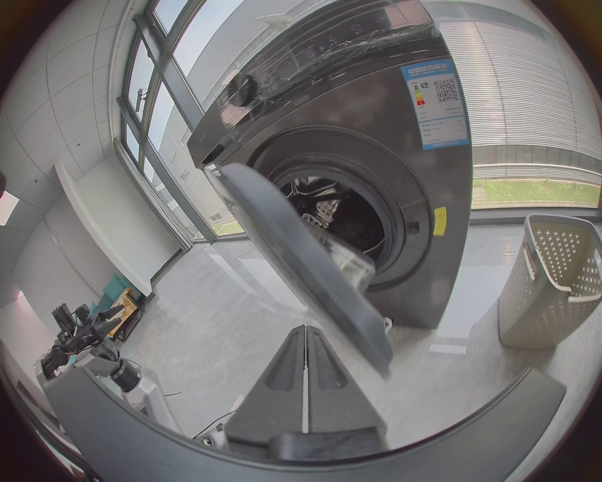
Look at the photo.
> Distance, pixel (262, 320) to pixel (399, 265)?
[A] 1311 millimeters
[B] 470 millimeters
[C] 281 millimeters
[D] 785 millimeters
D
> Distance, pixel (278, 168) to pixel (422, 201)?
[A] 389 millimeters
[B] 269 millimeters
B
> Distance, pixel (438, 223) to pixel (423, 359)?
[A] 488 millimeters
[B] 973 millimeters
A
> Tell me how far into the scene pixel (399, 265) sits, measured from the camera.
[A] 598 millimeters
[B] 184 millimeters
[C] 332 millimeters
C
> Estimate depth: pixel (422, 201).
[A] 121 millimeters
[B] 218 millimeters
B
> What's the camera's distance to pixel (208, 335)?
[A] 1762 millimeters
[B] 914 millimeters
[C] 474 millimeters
B
